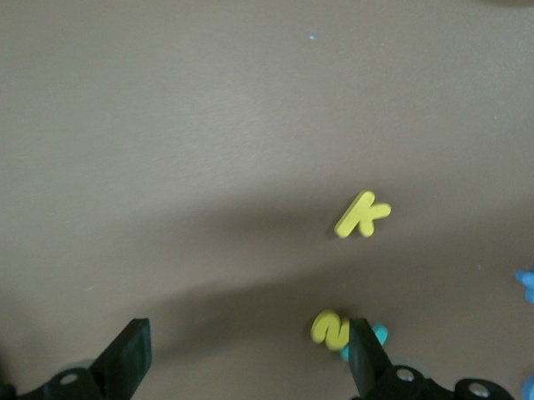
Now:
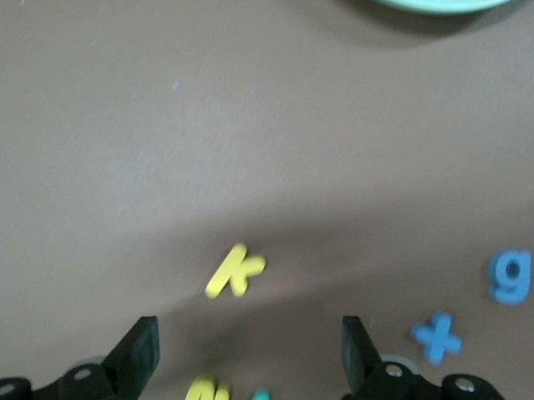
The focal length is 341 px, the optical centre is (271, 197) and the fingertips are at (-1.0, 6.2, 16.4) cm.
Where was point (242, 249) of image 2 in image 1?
[371, 194]
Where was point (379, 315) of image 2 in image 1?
[486, 261]
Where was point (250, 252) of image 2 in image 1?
[376, 198]
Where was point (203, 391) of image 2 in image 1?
[331, 323]
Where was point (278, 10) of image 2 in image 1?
out of view
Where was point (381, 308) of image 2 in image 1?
[489, 255]
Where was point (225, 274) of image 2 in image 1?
[355, 216]
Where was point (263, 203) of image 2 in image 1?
[389, 152]
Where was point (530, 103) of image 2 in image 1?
out of view
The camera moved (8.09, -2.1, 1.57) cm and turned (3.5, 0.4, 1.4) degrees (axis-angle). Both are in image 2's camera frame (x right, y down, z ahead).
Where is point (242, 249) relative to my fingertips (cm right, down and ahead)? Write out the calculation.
In image 1: (371, 194)
Lens distortion: small
Corrected for the turn = (371, 194) rotated by (-3.5, -0.4, -1.4) degrees = (369, 212)
Shift in x = 369 − 242 = 127 px
Pixels from centre = 369 − 271 = 98 px
Depth = (focal length × move right − pixels from centre × move ahead) / shift = (341 × 8.09 − 98 × 1.57) / 127 = (2758.69 − 153.86) / 127 = 2604.83 / 127 = 20.5 cm
Right of the camera = (x − centre x) × depth / focal length = (242 − 271) × 20.5 / 341 = -1.7 cm
Down from the camera = (y − centre y) × depth / focal length = (249 − 197) × 20.5 / 341 = 3.1 cm
From the fingertips = (right, down, depth) − fingertips = (-1.7, 3.1, 20.5) − (-1.0, 6.2, 16.4) = (-0.7, -3.1, 4.1) cm
If I closed now, would that point be between the fingertips? no
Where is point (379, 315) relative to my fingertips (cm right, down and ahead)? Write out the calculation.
In image 1: (486, 261)
Lens distortion: small
Corrected for the turn = (486, 261) rotated by (-3.5, -0.4, -1.4) degrees = (487, 277)
Shift in x = 487 − 379 = 108 px
Pixels from centre = 487 − 271 = 216 px
Depth = (focal length × move right − pixels from centre × move ahead) / shift = (341 × 8.09 − 216 × 1.57) / 108 = (2758.69 − 339.12) / 108 = 2419.57 / 108 = 22.4 cm
Right of the camera = (x − centre x) × depth / focal length = (379 − 271) × 22.4 / 341 = 7.1 cm
Down from the camera = (y − centre y) × depth / focal length = (315 − 197) × 22.4 / 341 = 7.8 cm
From the fingertips = (right, down, depth) − fingertips = (7.1, 7.8, 22.4) − (-1.0, 6.2, 16.4) = (8.1, 1.6, 6.0) cm
If I closed now, would that point be between the fingertips? no
